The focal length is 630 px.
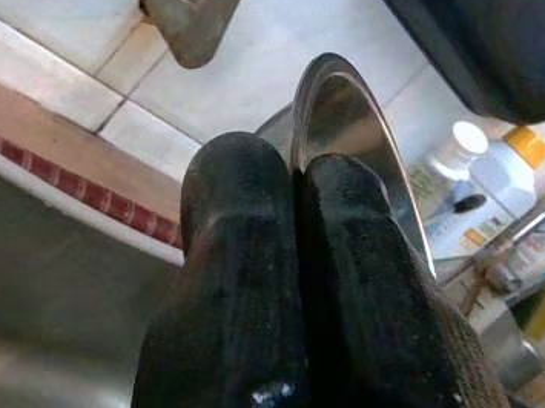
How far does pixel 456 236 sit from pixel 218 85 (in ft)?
0.836

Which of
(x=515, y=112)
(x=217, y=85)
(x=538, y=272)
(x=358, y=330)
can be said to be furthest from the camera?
(x=538, y=272)

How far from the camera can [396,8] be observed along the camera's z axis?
45.9 centimetres

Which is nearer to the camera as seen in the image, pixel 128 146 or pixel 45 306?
pixel 45 306

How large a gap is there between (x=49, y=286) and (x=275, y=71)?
0.221 meters

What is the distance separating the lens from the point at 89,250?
381mm

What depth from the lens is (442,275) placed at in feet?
1.917

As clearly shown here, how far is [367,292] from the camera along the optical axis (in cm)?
6.6

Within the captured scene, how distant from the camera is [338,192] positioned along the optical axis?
8.3 centimetres

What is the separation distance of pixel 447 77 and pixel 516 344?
1.095ft

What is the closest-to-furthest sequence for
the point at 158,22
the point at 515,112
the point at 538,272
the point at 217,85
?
the point at 158,22
the point at 217,85
the point at 515,112
the point at 538,272

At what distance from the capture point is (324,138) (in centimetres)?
18.3

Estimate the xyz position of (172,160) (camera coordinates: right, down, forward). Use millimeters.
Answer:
(-78, -34, 475)

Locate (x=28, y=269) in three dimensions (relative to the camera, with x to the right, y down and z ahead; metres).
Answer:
(-0.149, 0.040, 0.372)

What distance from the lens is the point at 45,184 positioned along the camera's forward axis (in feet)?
1.122

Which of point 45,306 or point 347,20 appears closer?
point 45,306

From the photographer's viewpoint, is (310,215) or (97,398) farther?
(97,398)

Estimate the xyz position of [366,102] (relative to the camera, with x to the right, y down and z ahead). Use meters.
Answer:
(0.029, -0.032, 0.192)

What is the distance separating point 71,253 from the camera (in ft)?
1.237

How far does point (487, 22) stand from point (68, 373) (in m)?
0.394

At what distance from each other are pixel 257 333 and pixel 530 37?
1.542ft

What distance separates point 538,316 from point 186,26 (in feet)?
1.730

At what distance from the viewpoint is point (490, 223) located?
1.841 feet
